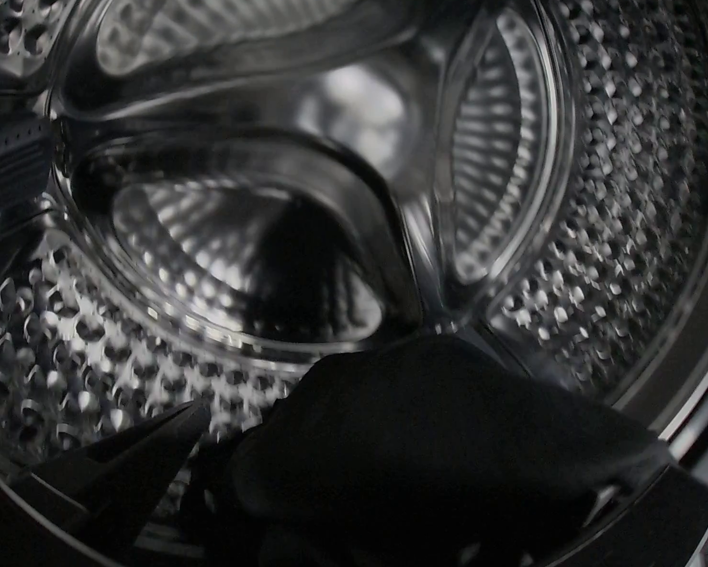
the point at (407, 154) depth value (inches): 6.8
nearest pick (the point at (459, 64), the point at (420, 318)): point at (459, 64)
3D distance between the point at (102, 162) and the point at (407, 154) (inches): 9.7
